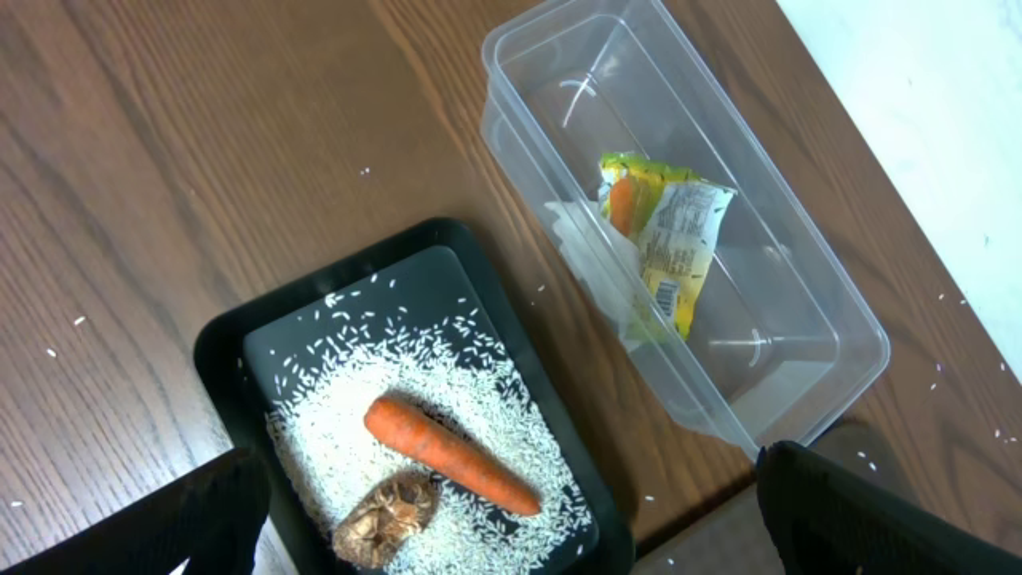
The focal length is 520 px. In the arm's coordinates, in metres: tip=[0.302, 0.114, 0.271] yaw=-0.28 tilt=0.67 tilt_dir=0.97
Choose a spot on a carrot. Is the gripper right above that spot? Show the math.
Carrot: pixel (400, 424)
Where the gripper would land: (414, 401)
Gap right in the picture ≈ -0.010 m
Gap up in the picture ≈ -0.012 m
Picture right, in the arm's axes = (cos(yaw), sin(yaw)) = (cos(-0.28), sin(-0.28)) = (0.961, -0.276)
Picture up, in the arm's axes = (-sin(yaw), cos(yaw)) = (0.276, 0.961)
Move = gap right × picture right + gap up × picture up = -0.010 × (0.961, -0.276) + (-0.012) × (0.276, 0.961) = (-0.013, -0.009) m
Target = tip + move = (0.302, 0.114) + (-0.013, -0.009) = (0.289, 0.105) m
Length of the move = √((-0.013)² + (-0.009)²) = 0.016 m
Lined up (within 0.02 m)? 0.016 < 0.02, so yes
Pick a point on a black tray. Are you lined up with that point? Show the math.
Black tray: pixel (249, 328)
Where the gripper would land: (414, 401)
Gap right in the picture ≈ -0.109 m
Gap up in the picture ≈ 0.048 m
Picture right, in the arm's axes = (cos(yaw), sin(yaw)) = (cos(-0.28), sin(-0.28)) = (0.961, -0.276)
Picture up, in the arm's axes = (-sin(yaw), cos(yaw)) = (0.276, 0.961)
Move = gap right × picture right + gap up × picture up = -0.109 × (0.961, -0.276) + 0.048 × (0.276, 0.961) = (-0.092, 0.076) m
Target = tip + move = (0.302, 0.114) + (-0.092, 0.076) = (0.210, 0.190) m
Length of the move = √((-0.092)² + 0.076²) = 0.119 m
Lined up (within 0.02 m)? 0.119 ≥ 0.02, so no
